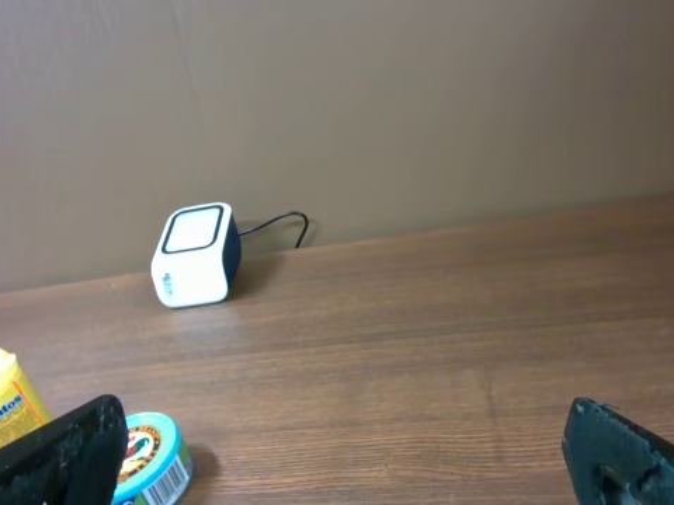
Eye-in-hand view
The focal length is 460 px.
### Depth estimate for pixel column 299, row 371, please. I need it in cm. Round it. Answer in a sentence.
The camera sees pixel column 299, row 371 at a depth of 40 cm.

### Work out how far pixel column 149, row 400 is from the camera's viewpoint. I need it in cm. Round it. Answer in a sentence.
Measured from the camera, pixel column 149, row 400 is 41 cm away.

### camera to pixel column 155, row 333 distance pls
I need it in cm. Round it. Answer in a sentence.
Pixel column 155, row 333 is at a depth of 51 cm.

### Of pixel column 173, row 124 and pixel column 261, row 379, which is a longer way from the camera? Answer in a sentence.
Of pixel column 173, row 124 and pixel column 261, row 379, the one sitting further away is pixel column 173, row 124.

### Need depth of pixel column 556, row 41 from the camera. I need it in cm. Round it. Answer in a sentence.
In camera coordinates, pixel column 556, row 41 has a depth of 52 cm.

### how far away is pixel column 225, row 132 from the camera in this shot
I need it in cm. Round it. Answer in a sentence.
From where the picture was taken, pixel column 225, row 132 is about 60 cm away.

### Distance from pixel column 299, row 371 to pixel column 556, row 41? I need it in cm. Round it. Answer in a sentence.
A straight line from pixel column 556, row 41 to pixel column 299, row 371 would be 47 cm long.

